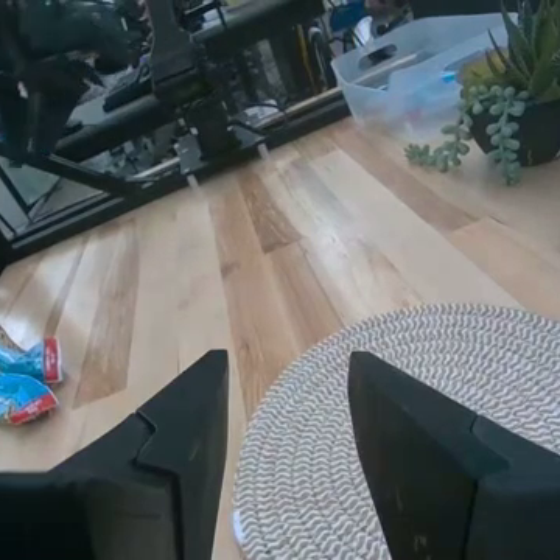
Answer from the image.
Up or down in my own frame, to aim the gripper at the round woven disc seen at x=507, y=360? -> Down
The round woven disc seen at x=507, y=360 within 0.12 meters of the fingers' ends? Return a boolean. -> False
